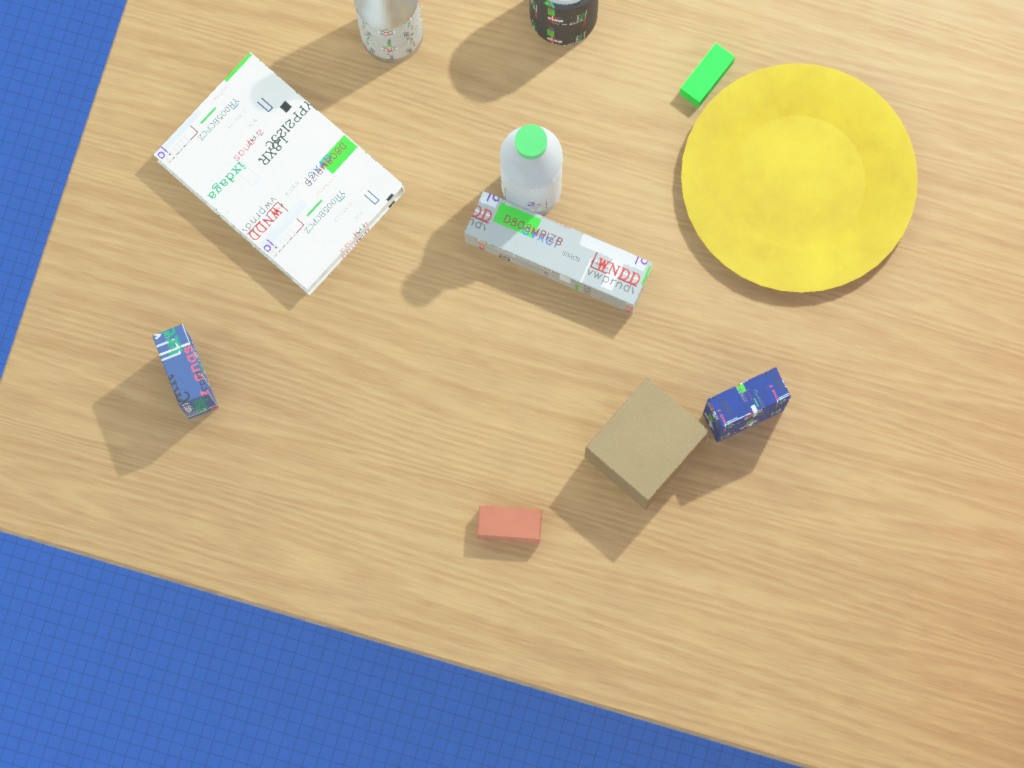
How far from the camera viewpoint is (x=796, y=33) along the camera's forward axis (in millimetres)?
2731

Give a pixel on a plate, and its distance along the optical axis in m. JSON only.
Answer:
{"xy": [799, 177], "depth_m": 2.700}

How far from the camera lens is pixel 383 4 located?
258.3cm

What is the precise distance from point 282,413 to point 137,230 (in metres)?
0.23

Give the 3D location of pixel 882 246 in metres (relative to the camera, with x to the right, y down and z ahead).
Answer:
(0.357, -0.133, 2.674)

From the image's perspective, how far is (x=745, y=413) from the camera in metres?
2.58

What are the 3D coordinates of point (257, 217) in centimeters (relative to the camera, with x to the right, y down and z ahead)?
(-24.6, -16.1, 267.5)

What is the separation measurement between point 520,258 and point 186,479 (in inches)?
15.11

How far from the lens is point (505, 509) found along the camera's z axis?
8.608 ft

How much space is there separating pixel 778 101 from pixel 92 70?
1041mm

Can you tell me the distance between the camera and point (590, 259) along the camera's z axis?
2.65 m

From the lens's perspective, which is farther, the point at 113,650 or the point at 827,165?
the point at 113,650

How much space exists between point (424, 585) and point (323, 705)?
659mm

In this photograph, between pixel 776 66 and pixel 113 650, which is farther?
pixel 113 650

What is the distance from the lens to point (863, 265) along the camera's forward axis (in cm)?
267.1

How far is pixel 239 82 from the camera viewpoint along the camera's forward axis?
2.70 metres

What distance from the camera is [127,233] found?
8.862 feet
